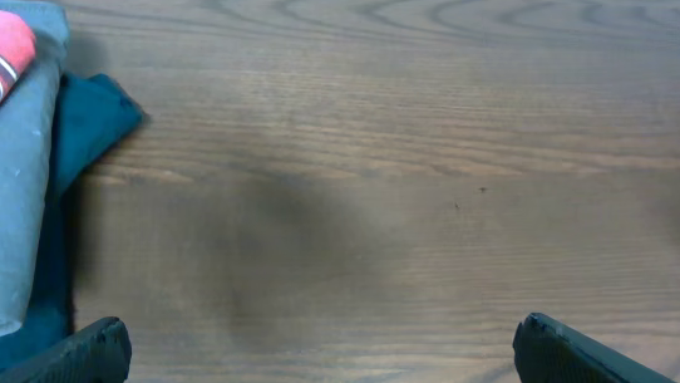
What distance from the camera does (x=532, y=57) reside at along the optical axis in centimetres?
53.5

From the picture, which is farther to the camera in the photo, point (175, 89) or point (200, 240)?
point (175, 89)

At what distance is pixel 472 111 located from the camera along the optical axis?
0.475 metres

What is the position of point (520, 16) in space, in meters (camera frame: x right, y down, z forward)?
(0.249, -0.241, 0.571)

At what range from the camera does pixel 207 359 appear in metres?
0.310

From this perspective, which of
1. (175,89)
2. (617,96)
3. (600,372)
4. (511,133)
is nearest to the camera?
(600,372)

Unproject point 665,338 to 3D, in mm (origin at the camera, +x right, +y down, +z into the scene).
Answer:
(297, 134, 380)

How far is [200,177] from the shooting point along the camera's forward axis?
1.252ft

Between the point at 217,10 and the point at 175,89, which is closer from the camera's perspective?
the point at 175,89

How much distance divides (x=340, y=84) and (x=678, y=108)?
1.429 ft

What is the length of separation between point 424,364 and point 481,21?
446mm

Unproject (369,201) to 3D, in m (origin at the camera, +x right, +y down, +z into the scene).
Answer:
(0.028, 0.010, 0.398)

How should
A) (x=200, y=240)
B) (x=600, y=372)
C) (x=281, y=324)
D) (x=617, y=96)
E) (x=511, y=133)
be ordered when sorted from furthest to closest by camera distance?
(x=617, y=96) → (x=511, y=133) → (x=200, y=240) → (x=281, y=324) → (x=600, y=372)

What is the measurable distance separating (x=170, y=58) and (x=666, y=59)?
65.4 cm

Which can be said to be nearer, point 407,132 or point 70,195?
point 70,195

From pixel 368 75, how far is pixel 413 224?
189 mm

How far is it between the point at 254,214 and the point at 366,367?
16.3 centimetres

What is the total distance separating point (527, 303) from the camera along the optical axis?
374mm

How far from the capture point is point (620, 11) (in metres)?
0.612

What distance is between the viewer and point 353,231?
14.97 inches

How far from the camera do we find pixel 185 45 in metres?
0.457

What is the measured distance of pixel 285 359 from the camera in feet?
1.047

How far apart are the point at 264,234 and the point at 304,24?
0.280m
